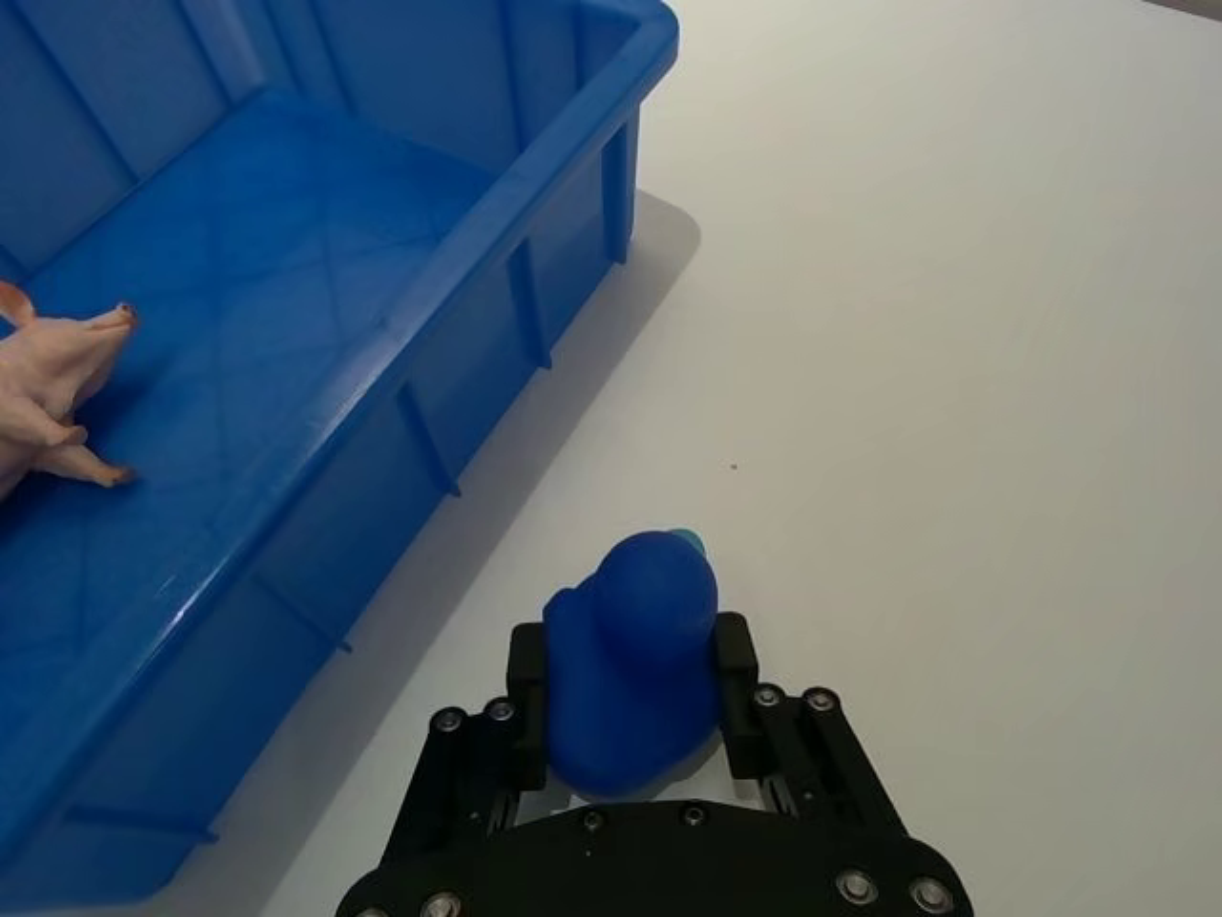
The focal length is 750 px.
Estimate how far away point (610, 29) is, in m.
0.195
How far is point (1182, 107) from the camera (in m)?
0.288
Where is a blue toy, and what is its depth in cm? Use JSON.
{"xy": [631, 652], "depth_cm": 14.6}
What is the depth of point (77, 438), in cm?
18.4
